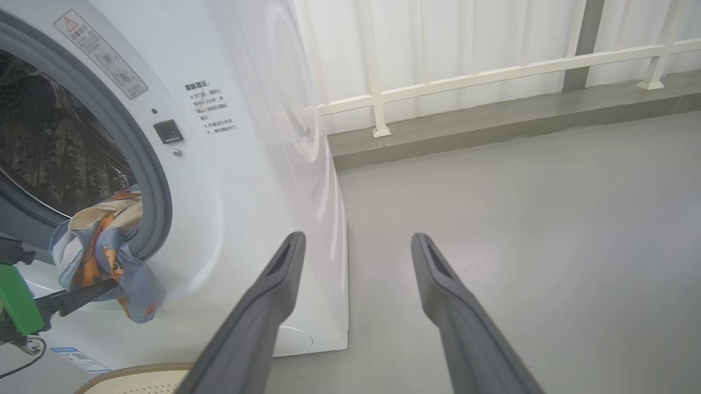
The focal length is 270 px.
From where the picture was taken, point (x=263, y=50) is about 26.2 cm away.
In camera coordinates, the washing machine seen at (x=247, y=192) has a depth of 26.4 cm.
Seen from the camera, the raised grey kerb seen at (x=492, y=121) lies at a depth of 89.4 cm.
Seen from the camera, the white railing seen at (x=494, y=75) lies at a depth of 84.4 cm.
By my estimate, the clothes seen at (x=103, y=252) are 32.3 cm from the camera.
Relative to the camera, point (x=398, y=197) sits at a depth of 79.3 cm.
The 3D distance between the white railing seen at (x=494, y=75) and the clothes seen at (x=103, y=252) comes to 103.5 cm.
The range from the camera to point (x=453, y=352) is 6.8 cm.
